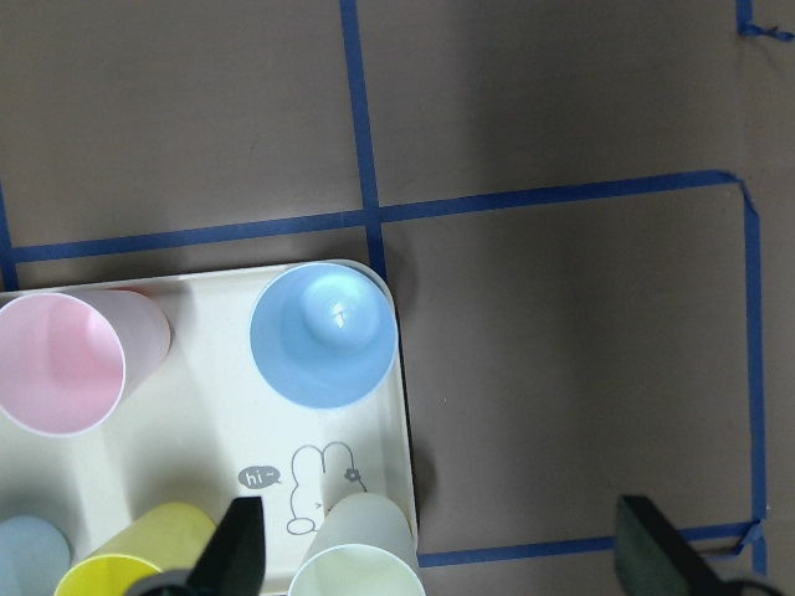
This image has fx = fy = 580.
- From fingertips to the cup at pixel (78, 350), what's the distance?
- ~290 mm
